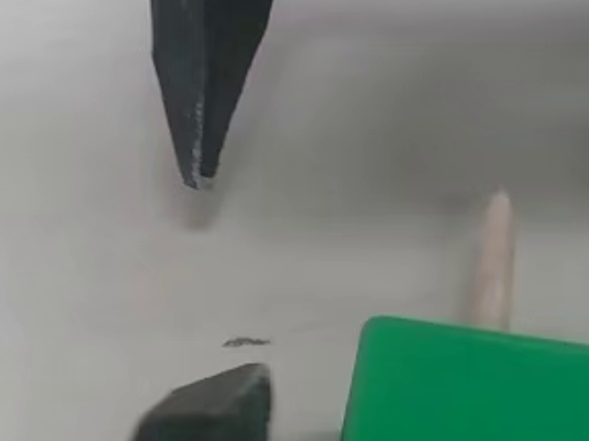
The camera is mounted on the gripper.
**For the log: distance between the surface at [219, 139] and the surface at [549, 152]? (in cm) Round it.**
5

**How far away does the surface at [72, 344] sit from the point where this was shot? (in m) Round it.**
0.11

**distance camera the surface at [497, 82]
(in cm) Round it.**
14

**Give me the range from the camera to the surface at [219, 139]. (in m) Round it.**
0.12

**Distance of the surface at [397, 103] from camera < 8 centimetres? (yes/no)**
no

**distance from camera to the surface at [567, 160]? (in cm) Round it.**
13

